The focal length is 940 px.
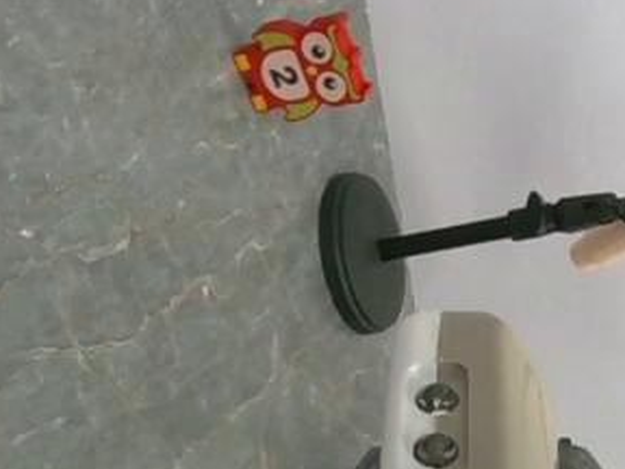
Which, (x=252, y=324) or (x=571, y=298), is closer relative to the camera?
(x=252, y=324)

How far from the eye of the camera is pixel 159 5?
0.510 metres

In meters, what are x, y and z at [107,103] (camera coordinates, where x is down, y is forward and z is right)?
(-0.058, 0.459, -0.089)

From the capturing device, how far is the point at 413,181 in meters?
0.811

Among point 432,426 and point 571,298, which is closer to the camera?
point 432,426

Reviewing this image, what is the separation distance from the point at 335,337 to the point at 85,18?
0.265 meters

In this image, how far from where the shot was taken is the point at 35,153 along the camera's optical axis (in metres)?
0.410

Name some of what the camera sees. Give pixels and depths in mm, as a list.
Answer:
- small red owl-printed tile [302,66]: 558 mm

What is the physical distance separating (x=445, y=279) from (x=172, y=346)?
16.12 inches

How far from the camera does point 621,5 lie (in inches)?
29.69

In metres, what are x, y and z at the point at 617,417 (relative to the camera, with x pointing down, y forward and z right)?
(0.158, 0.771, 0.264)

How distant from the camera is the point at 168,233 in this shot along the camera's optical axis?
0.482m

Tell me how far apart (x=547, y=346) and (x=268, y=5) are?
0.374 meters

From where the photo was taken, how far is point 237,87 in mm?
570

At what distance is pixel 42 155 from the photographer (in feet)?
1.356

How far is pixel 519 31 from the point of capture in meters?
0.791

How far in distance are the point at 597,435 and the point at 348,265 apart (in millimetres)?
306

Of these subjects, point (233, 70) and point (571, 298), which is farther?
point (571, 298)
